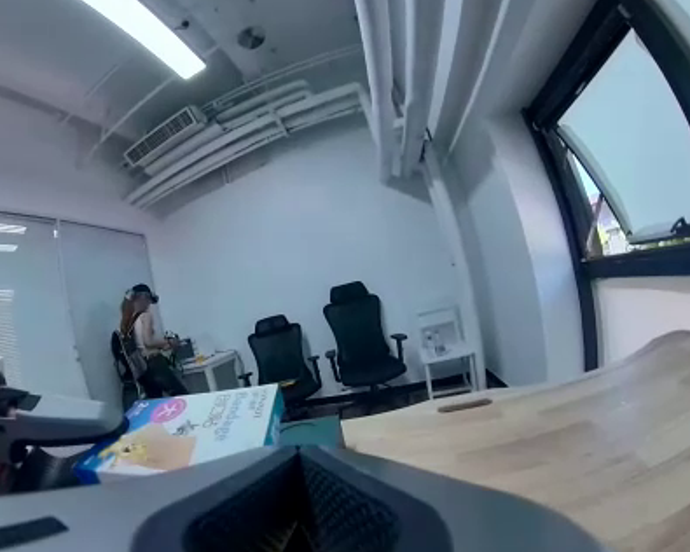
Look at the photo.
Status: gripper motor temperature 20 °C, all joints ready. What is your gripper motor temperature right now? My gripper motor temperature is 20 °C.
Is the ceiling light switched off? No, the ceiling light is on.
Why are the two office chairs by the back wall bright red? They aren't red; they're black.
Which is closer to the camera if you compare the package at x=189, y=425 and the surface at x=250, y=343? package at x=189, y=425
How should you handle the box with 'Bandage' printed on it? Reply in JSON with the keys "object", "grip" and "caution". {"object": "bandage box", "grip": "hold it gently by two opposite sides", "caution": "avoid squeezing hard, as a thin box can crush"}
